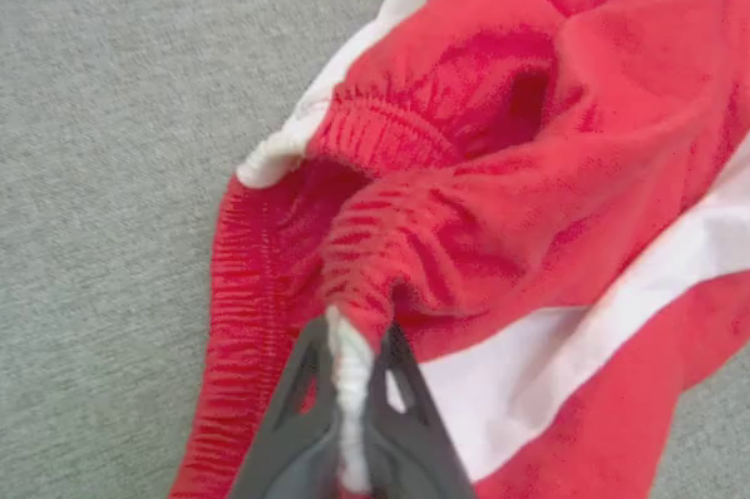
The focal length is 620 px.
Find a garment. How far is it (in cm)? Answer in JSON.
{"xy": [631, 113], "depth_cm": 12.8}
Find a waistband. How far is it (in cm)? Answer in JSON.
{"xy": [248, 365], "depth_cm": 14.8}
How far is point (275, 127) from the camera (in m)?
0.173
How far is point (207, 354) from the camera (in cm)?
15.1
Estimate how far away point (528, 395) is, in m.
0.129
